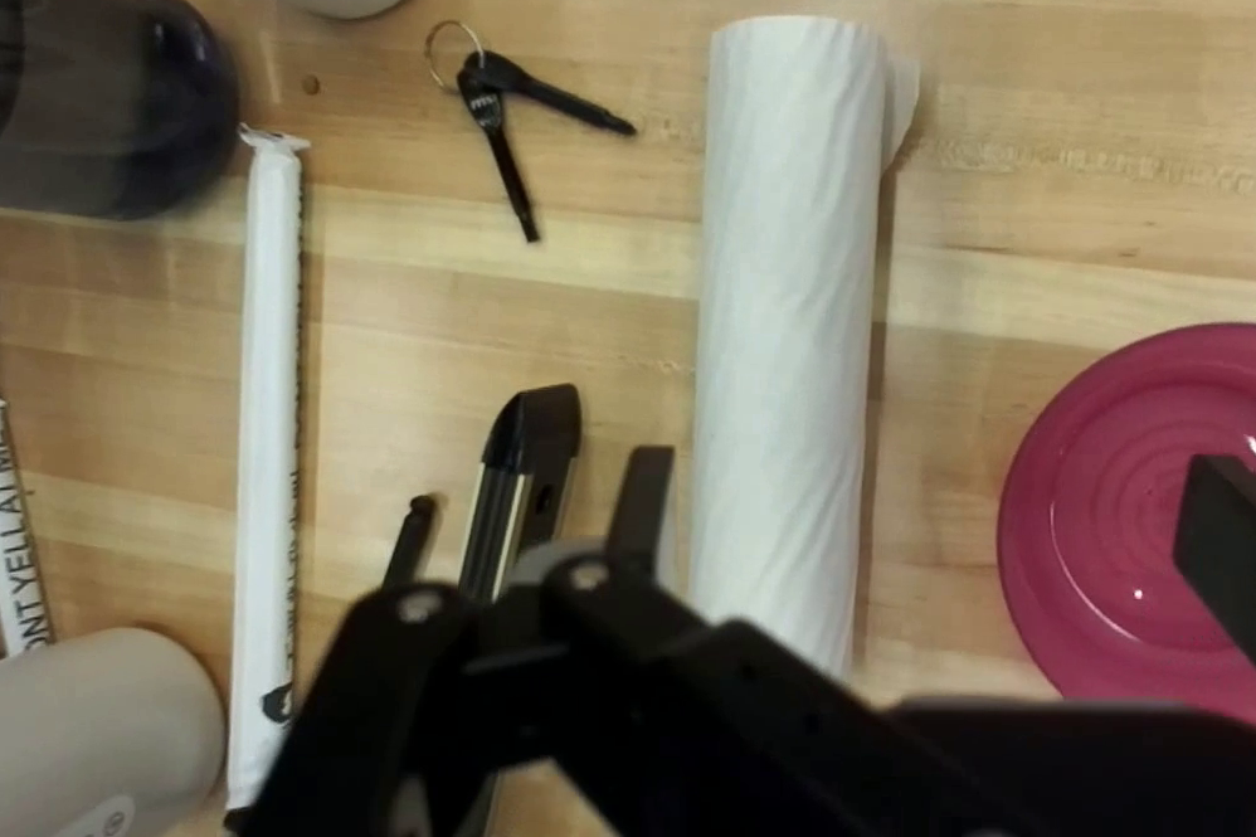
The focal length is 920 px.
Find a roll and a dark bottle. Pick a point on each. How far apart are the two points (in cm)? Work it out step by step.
Roll: pixel (813, 92), depth ≈ 26.1 cm
Dark bottle: pixel (97, 89), depth ≈ 30.4 cm
Difference across the image ≈ 23.4 cm
Depth difference = 30.4 − 26.1 = 4.3 cm
Distance = √(difference across the image² + depth difference²) = √(23.4² + 4.3²) = 23.8 cm
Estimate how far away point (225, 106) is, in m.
0.35
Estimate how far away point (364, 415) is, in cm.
35.7
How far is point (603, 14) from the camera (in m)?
0.32
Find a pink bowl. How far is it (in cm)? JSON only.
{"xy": [1255, 392], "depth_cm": 28.2}
